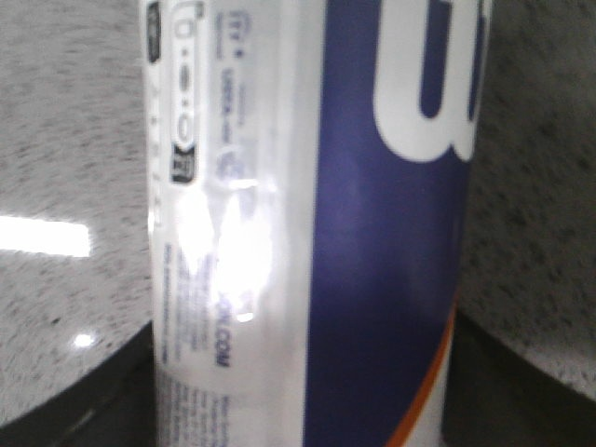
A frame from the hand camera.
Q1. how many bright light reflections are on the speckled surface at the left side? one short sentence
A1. There are two, a long bar and a small spot.

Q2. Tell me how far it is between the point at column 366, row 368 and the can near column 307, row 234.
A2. 2.8 centimeters

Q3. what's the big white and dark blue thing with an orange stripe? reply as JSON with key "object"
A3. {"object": "can"}

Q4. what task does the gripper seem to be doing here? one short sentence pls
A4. It seems to be grasping a can, or about to, on a speckled surface.

